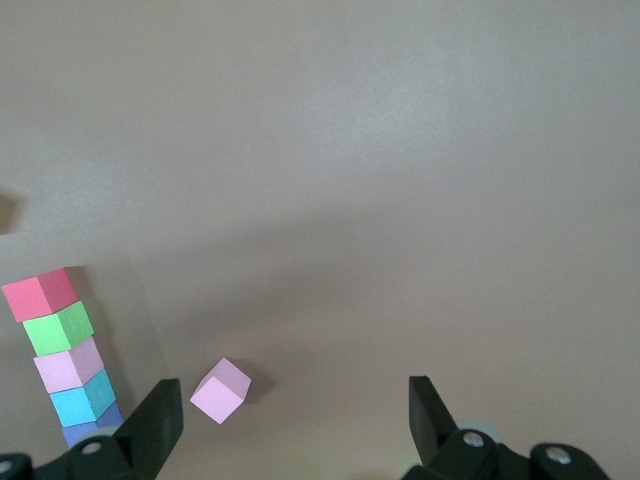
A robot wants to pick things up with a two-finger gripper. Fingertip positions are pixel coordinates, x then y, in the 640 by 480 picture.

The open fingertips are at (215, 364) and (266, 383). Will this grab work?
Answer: No

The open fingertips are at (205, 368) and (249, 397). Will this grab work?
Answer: Yes

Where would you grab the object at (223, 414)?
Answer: [[201, 372], [244, 403]]

